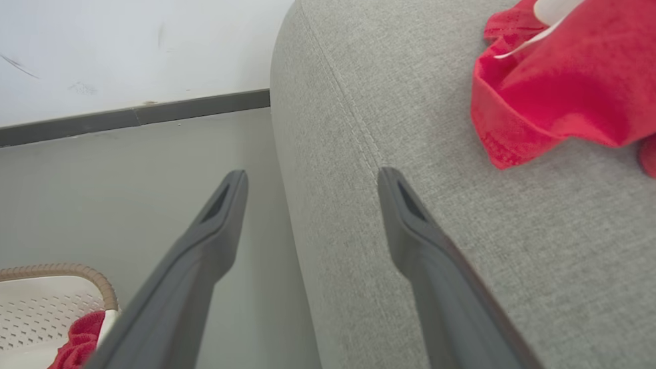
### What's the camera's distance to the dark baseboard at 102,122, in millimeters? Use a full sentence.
In camera coordinates, the dark baseboard at 102,122 has a depth of 659 millimeters.

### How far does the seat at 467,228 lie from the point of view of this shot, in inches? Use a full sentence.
From the lens, the seat at 467,228 is about 5.8 inches away.

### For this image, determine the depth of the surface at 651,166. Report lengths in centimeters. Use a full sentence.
The depth of the surface at 651,166 is 14.1 centimeters.

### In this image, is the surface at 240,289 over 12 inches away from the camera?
yes

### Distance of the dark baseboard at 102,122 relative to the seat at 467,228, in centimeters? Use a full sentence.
The Euclidean distance from the seat at 467,228 to the dark baseboard at 102,122 measures 75.6 centimeters.

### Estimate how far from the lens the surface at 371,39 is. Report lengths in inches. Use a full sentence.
From the lens, the surface at 371,39 is about 9.4 inches away.

